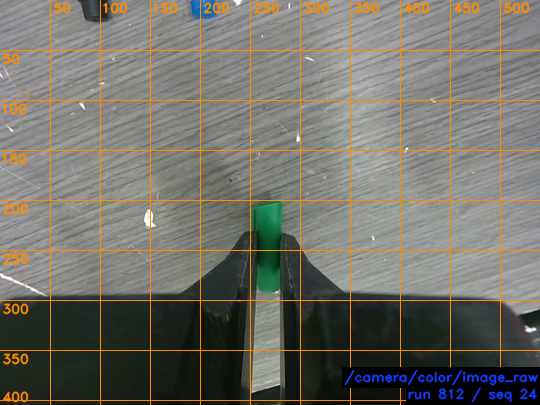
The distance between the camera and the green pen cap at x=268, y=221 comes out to 5.5 inches.
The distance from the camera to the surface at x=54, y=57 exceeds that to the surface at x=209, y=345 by 3.4 inches.
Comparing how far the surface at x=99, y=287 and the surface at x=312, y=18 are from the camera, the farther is the surface at x=99, y=287.
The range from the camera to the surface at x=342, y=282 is 6.6 inches.
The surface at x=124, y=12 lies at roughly 5.2 inches from the camera.
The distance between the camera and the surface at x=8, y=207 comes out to 6.1 inches.
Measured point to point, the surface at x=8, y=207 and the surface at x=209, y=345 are 6.2 inches apart.
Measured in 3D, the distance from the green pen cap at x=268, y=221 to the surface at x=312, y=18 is 3.4 inches.
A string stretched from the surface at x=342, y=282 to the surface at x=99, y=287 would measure 4.9 inches.
